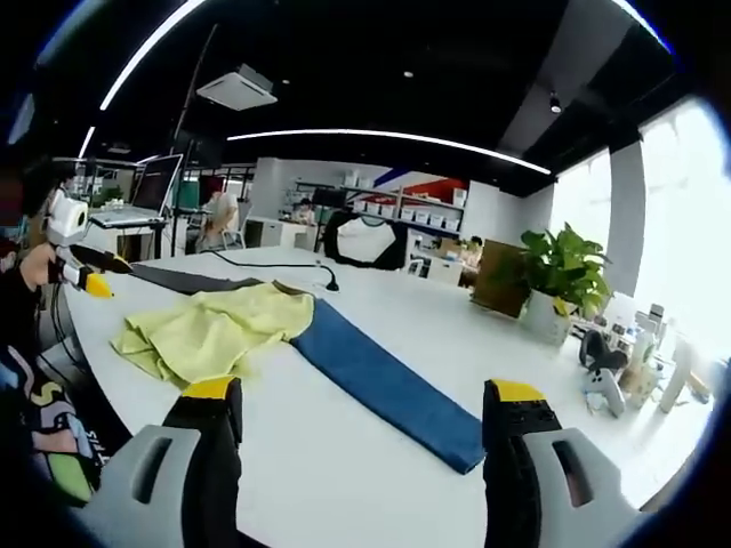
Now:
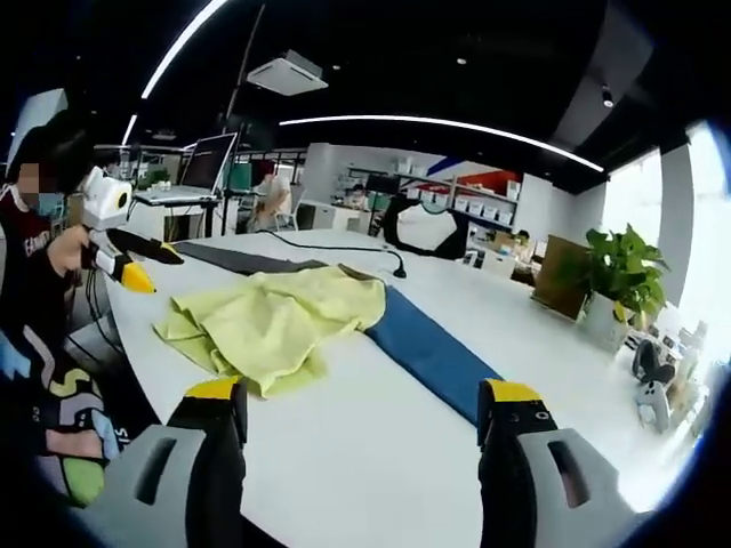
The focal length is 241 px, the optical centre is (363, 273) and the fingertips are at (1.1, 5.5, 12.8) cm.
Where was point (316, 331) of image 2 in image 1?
[246, 343]
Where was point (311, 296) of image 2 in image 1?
[245, 312]
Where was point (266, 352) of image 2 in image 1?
[201, 361]
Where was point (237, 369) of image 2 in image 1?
[178, 375]
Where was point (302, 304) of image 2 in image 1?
[235, 319]
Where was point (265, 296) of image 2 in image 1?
[203, 313]
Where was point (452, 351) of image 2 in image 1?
[375, 357]
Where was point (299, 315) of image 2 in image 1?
[231, 329]
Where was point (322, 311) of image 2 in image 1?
[252, 324]
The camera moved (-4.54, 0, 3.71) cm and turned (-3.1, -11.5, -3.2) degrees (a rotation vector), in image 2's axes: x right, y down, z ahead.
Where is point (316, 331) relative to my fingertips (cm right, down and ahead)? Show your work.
In image 1: (246, 343)
Lens distortion: too large to triangulate
Depth: about 28.3 cm
Right of the camera: about -5.6 cm
Down from the camera: about 7.1 cm
From the fingertips = (right, down, depth) - fingertips = (-5.6, 7.1, 28.3) - (1.1, 5.5, 12.8) = (-6.7, 1.6, 15.5) cm
Would closing now pinch that exact spot? no
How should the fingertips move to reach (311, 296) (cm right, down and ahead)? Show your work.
In image 1: (245, 312)
Lens distortion: too large to triangulate
Depth: about 37.2 cm
Right of the camera = (x - centre x) * depth / focal length = (311 - 363) * 37.2 / 241 = -8.0 cm
Down from the camera = (y - centre y) * depth / focal length = (296 - 273) * 37.2 / 241 = 3.6 cm
From the fingertips = (right, down, depth) - fingertips = (-8.0, 3.6, 37.2) - (1.1, 5.5, 12.8) = (-9.1, -1.9, 24.4) cm
Would closing now pinch that exact spot? no
